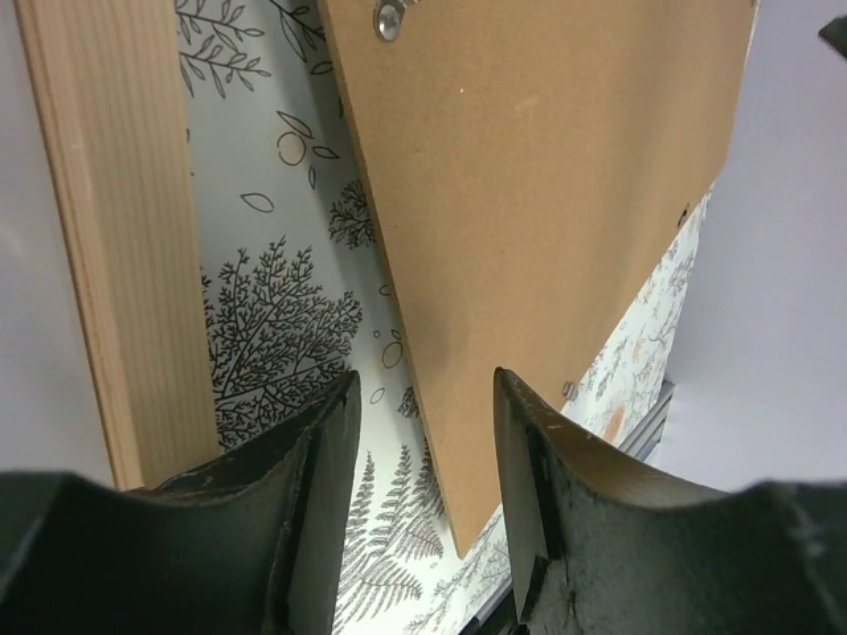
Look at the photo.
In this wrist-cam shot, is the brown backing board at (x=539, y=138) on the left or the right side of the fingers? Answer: Right.
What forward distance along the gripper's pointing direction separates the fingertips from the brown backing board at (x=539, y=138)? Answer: About 71 mm.
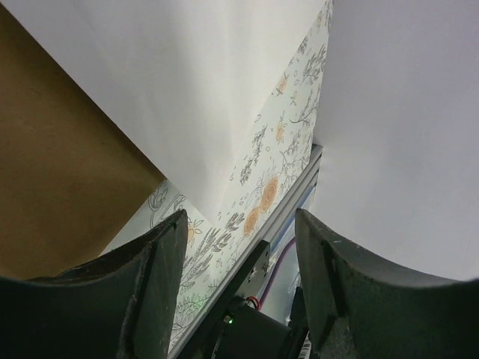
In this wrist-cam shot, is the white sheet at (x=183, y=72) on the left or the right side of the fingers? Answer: Left.
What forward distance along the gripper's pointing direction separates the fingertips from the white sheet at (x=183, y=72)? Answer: About 44 mm.
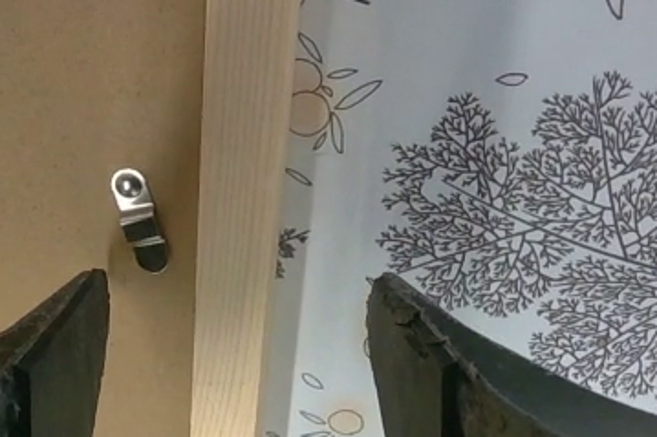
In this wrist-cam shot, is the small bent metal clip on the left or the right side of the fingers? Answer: Left.
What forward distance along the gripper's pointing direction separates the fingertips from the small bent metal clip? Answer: About 21 mm.
